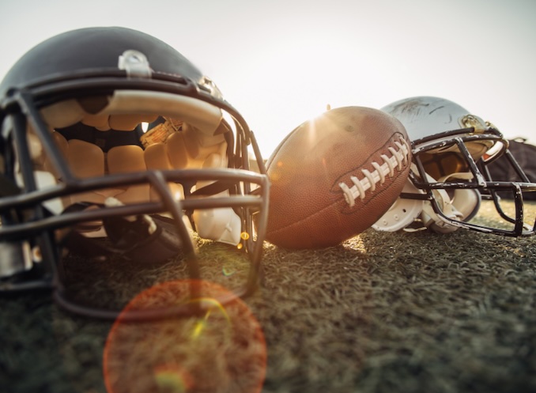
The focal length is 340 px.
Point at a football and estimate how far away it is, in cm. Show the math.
Location: (336, 176)
Edges: (268, 239), (396, 119)
Apparent size = √((396 − 268)² + (239 − 119)²) = 175 px
Actual size ≈ 23.5 cm
Depth = focal length × actual size ÷ apparent size = 340 × 23.5 ÷ 175 = 45.7 cm
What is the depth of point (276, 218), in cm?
46.0
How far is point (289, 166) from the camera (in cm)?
46.3
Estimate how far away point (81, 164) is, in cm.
50.6
